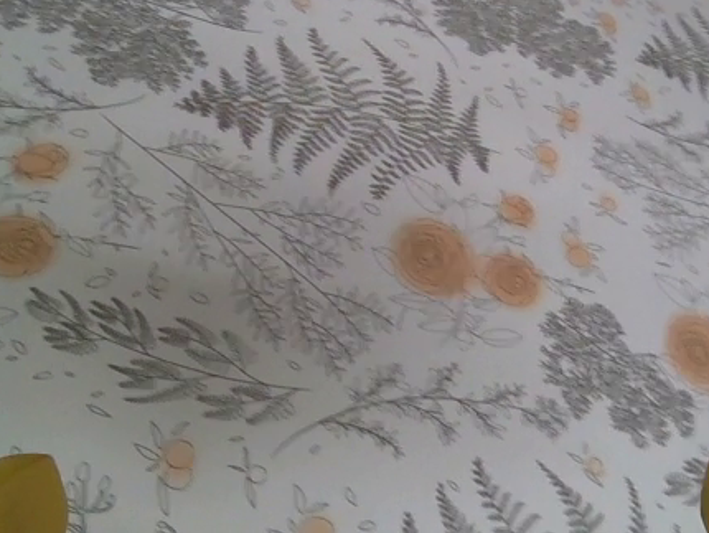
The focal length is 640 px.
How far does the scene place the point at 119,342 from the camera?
0.817 feet

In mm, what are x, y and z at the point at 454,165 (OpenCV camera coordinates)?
(51, -52, 327)

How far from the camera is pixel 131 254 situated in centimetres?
26.4

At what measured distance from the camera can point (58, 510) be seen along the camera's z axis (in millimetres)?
97

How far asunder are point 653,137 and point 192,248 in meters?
0.276

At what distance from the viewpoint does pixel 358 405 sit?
0.864 ft

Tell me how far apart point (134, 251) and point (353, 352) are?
0.326 feet

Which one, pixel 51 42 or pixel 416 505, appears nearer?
pixel 416 505

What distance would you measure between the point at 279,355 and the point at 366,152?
0.112 m

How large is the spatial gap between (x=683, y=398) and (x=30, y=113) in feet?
1.072

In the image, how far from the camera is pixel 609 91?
0.381 m

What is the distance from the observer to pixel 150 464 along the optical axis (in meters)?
0.235

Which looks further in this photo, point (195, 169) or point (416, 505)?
point (195, 169)

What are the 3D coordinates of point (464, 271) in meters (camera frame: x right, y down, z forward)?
(0.052, 0.002, 0.302)

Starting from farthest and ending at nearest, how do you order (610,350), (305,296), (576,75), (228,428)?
(576,75) > (610,350) > (305,296) > (228,428)

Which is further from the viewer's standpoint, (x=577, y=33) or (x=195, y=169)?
(x=577, y=33)

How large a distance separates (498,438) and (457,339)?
45mm

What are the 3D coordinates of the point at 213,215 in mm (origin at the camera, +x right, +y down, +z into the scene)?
(-61, -22, 281)

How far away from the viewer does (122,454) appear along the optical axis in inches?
9.19

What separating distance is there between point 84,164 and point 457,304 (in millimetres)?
175

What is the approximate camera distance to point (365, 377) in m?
0.269

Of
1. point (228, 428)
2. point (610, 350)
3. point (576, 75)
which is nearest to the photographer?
point (228, 428)

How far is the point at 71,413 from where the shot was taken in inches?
9.25
